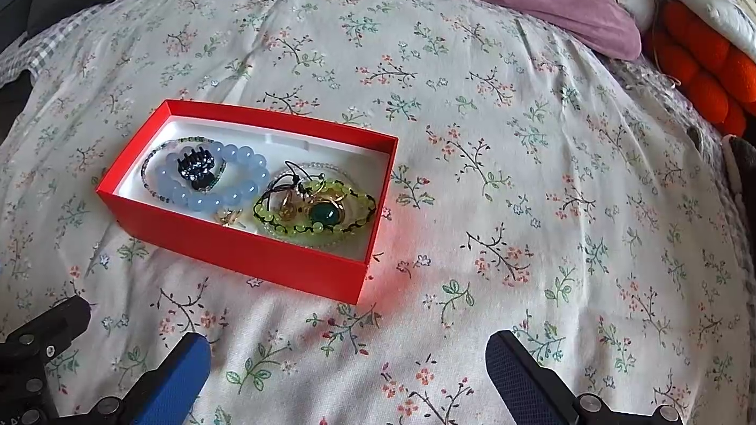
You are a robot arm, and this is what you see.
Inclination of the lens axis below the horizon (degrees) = 58
